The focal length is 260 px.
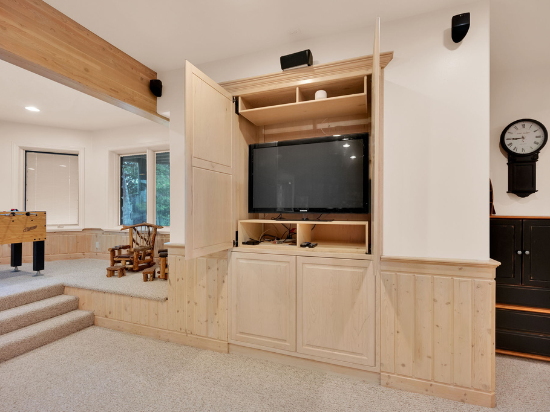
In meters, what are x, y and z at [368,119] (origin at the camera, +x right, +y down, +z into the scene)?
(0.81, -0.74, 2.21)

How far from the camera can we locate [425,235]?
1770 mm

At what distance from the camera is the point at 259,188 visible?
240cm

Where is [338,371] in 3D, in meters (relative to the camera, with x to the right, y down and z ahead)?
(0.49, 1.25, 1.95)

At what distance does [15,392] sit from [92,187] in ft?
12.0

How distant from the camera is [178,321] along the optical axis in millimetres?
2506

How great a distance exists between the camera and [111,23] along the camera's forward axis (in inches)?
80.4

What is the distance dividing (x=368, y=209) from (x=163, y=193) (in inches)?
140

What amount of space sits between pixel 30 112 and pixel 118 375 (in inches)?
160

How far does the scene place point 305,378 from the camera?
6.32 ft

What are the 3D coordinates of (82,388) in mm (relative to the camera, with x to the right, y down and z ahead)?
(-1332, 1271, 1894)

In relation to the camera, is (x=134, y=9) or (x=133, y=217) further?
(x=133, y=217)

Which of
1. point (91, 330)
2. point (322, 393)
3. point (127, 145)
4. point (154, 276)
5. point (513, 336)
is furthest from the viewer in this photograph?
point (127, 145)

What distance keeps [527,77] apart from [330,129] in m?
2.02

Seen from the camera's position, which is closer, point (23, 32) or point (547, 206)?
point (23, 32)

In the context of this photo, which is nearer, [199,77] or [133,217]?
[199,77]

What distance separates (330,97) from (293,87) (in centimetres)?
32

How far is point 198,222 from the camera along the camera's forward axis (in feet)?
6.11

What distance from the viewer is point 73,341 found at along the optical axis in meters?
2.60

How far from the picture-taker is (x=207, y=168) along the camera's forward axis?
1.96m

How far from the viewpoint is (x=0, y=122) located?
4.33 m

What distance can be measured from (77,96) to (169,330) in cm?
307

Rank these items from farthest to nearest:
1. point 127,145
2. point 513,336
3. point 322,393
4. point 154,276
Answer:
point 127,145, point 154,276, point 513,336, point 322,393
